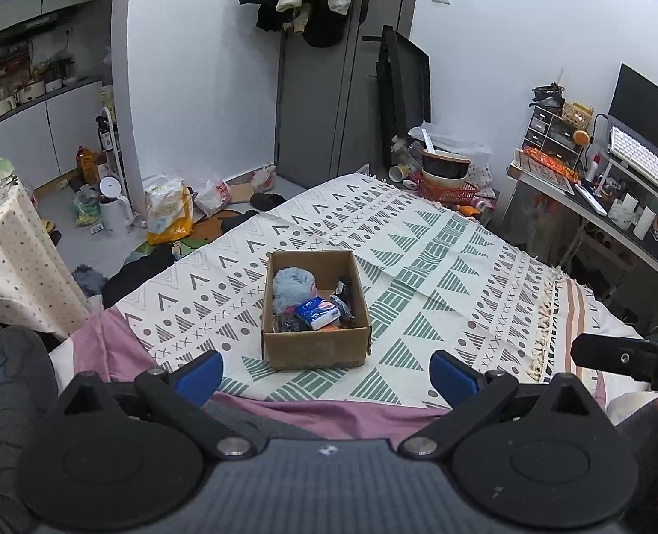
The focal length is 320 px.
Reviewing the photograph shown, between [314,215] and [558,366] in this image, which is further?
[314,215]

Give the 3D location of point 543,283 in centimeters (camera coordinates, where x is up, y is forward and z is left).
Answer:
(-4.0, 69.5, -56.0)

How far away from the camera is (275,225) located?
0.768 meters

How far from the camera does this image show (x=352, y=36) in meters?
1.237

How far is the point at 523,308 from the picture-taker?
2.073 feet

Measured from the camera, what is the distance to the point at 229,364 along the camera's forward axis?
0.481 metres

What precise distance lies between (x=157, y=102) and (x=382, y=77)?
3.192 feet

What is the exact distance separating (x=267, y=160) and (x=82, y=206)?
1171 mm

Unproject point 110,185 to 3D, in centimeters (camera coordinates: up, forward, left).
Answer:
(40.0, 122.4, 103.9)

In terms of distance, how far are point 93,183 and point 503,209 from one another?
229.2cm

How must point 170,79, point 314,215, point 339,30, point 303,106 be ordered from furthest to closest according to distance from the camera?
point 303,106 > point 339,30 > point 170,79 > point 314,215

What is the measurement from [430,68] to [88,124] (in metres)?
2.273

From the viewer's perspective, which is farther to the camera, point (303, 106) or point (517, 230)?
point (303, 106)

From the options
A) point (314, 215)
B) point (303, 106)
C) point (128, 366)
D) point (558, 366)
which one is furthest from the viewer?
point (303, 106)

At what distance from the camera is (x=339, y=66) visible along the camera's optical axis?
137.0cm

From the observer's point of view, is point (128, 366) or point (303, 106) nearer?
point (128, 366)

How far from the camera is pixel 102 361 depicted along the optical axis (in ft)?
1.384

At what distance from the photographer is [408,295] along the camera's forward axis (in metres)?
0.620

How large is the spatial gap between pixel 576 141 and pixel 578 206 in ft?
1.093

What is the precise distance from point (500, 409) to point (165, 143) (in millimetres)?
1586

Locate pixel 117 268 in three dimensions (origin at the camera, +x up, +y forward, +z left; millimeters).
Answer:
(3, 1197, 944)

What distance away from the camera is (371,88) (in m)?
0.978

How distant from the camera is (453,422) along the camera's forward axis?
6.6 centimetres
